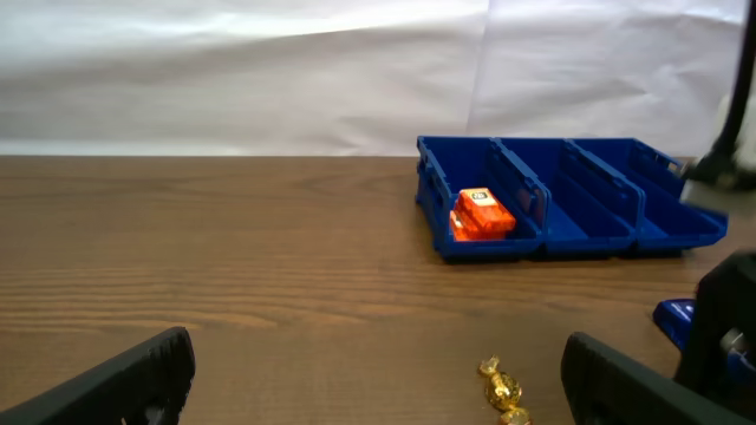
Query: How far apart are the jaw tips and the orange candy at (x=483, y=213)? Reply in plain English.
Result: The straight-line distance between the gripper tips and the orange candy at (x=483, y=213) is 32.0 cm.
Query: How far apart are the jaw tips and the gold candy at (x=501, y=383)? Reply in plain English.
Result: The straight-line distance between the gripper tips and the gold candy at (x=501, y=383) is 21.1 cm.
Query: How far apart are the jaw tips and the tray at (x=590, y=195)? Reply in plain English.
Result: The straight-line distance between the gripper tips and the tray is 42.7 cm.
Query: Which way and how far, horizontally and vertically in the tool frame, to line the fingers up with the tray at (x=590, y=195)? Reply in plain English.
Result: The alignment correction needed for the tray at (x=590, y=195) in the tool frame is 23.0 cm to the right and 10.2 cm down.
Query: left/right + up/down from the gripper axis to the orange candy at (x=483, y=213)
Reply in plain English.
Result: To line the gripper up with the orange candy at (x=483, y=213) in its own frame, it should move 9.8 cm to the right and 10.1 cm down.
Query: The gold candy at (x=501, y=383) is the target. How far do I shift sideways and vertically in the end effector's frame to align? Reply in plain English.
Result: In the tool frame, pointing the fingers straight at the gold candy at (x=501, y=383) calls for a shift of 8.4 cm to the right and 15.1 cm down.
